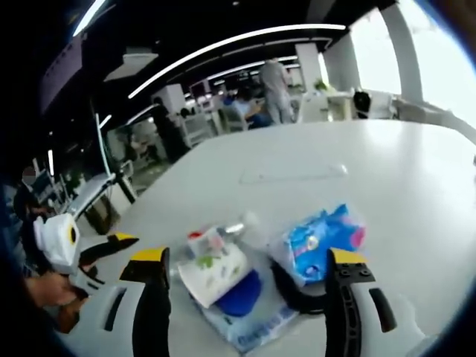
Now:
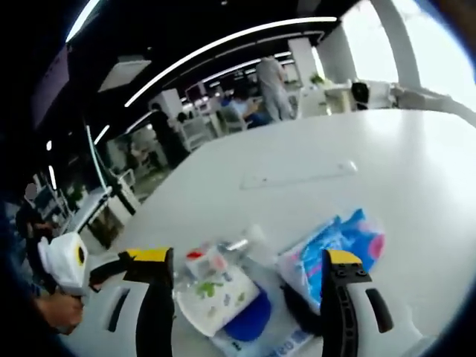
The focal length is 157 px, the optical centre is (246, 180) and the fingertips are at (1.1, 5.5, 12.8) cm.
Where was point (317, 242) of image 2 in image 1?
[305, 228]
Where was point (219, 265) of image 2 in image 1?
[217, 244]
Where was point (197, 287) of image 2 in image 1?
[197, 260]
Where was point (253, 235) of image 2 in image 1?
[248, 220]
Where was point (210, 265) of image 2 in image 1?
[209, 244]
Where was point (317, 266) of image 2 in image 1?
[303, 247]
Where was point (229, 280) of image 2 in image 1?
[226, 254]
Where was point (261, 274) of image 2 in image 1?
[254, 255]
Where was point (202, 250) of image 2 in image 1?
[202, 230]
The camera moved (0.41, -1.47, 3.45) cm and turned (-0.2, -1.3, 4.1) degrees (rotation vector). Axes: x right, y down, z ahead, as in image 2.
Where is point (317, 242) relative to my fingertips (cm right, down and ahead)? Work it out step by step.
In image 1: (305, 228)
Lens distortion: too large to triangulate
Depth by eye ≈ 15.5 cm
Right of the camera ≈ 8.1 cm
Down from the camera ≈ 7.0 cm
From the fingertips = (right, down, depth) - fingertips = (8.1, 7.0, 15.5) - (1.1, 5.5, 12.8) = (7.0, 1.5, 2.7) cm
Would the fingertips close on that exact spot? no
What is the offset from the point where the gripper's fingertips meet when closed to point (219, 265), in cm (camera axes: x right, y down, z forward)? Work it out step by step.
In image 1: (217, 244)
Lens distortion: too large to triangulate
Depth by eye ≈ 18.2 cm
Right of the camera ≈ -3.5 cm
Down from the camera ≈ 11.2 cm
From the fingertips = (right, down, depth) - fingertips = (-3.5, 11.2, 18.2) - (1.1, 5.5, 12.8) = (-4.6, 5.7, 5.4) cm
Would the fingertips close on that exact spot? no
